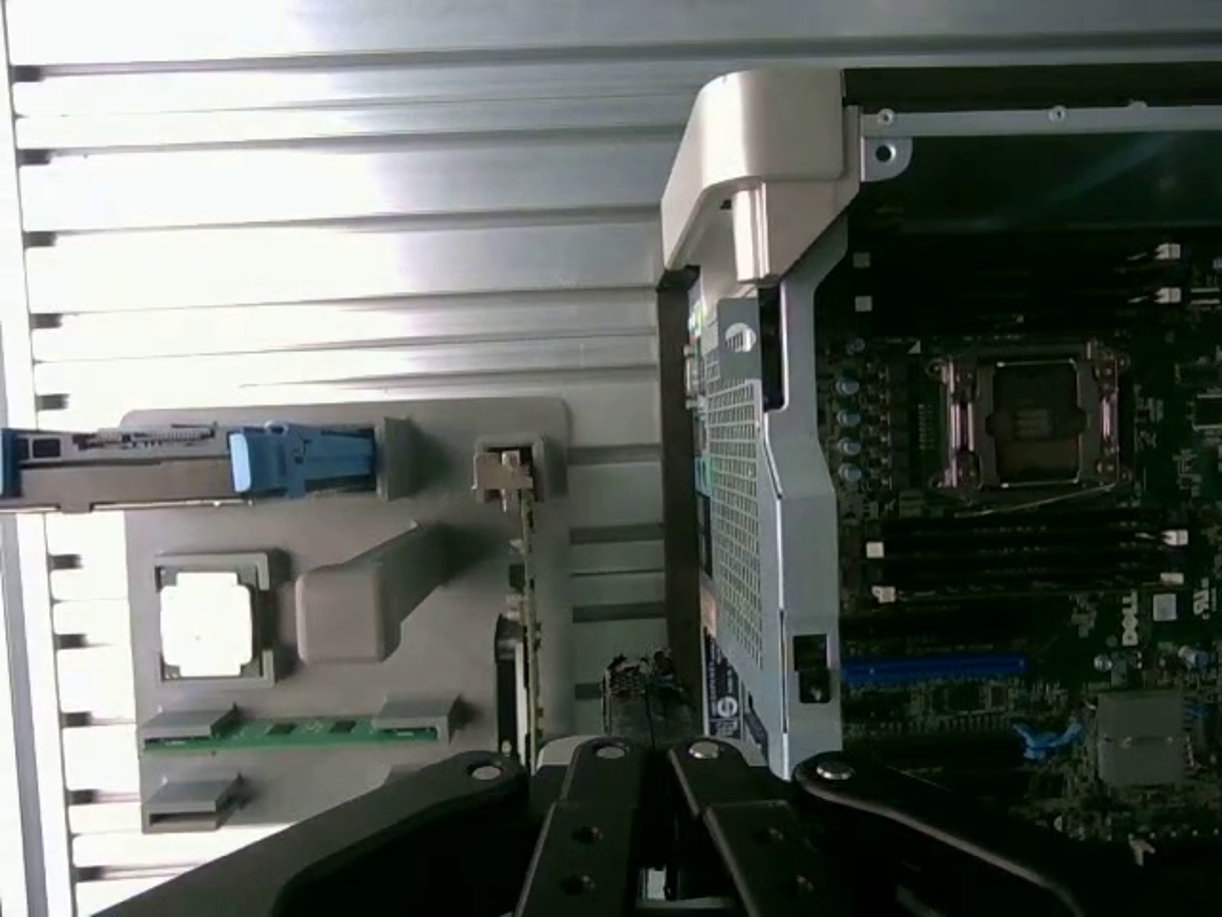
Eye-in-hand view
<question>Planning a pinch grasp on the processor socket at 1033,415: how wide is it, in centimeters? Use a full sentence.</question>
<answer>The breadth of the processor socket at 1033,415 is about 8.5 cm.</answer>
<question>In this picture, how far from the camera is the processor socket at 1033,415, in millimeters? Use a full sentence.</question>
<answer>Measured from the camera, the processor socket at 1033,415 is 361 mm away.</answer>
